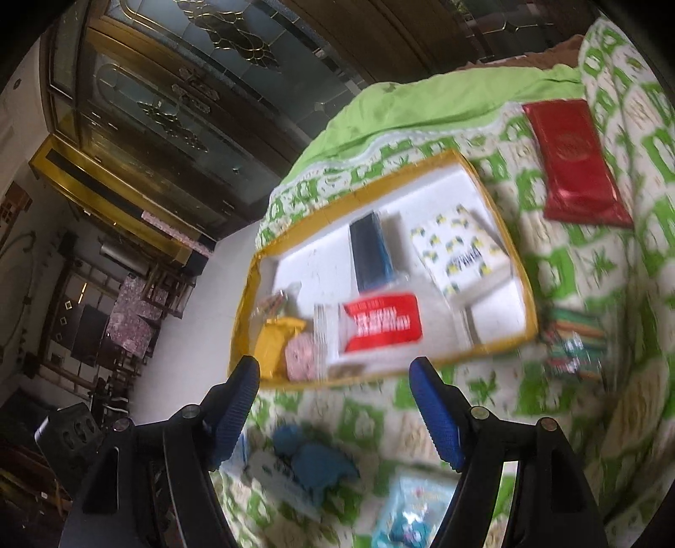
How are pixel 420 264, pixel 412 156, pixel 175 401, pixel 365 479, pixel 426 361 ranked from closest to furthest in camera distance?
pixel 426 361 → pixel 365 479 → pixel 420 264 → pixel 412 156 → pixel 175 401

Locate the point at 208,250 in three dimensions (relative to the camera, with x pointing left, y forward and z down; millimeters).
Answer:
(1310, 2465, -422)

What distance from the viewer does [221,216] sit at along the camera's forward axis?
207.6 centimetres

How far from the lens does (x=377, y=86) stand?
34.5 centimetres

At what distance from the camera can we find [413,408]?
174mm

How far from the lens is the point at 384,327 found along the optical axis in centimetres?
18.1

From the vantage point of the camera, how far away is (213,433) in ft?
0.220

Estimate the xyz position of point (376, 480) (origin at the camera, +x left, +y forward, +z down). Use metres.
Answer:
(-0.034, 0.161, 0.148)

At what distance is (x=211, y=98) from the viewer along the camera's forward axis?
91.6 centimetres

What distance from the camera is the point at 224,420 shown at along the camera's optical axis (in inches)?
2.90

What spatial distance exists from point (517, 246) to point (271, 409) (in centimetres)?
29.2

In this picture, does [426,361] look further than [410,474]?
No

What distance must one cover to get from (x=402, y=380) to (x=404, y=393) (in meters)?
0.011

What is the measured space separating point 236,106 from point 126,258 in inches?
112.17

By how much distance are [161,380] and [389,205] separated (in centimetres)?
293.0

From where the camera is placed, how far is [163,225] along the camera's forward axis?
211.0 centimetres

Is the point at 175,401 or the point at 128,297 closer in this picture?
the point at 175,401
